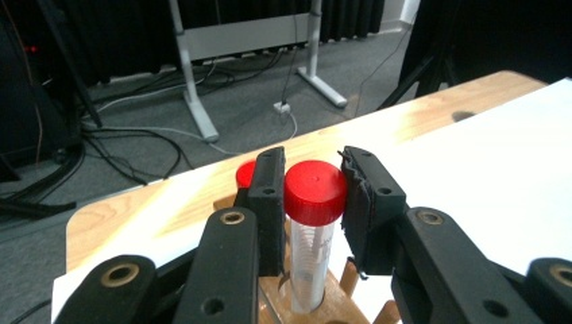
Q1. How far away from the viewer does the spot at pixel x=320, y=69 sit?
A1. It's about 202.0 centimetres away.

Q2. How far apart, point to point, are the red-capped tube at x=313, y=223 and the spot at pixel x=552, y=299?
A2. roughly 5.4 centimetres

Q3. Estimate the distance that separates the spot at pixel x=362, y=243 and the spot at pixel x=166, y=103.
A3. It comes to 175.9 centimetres.

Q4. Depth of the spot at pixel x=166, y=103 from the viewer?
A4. Roughly 165.4 centimetres from the viewpoint.

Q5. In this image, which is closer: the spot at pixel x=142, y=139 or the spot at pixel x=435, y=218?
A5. The closer one is the spot at pixel x=435, y=218.

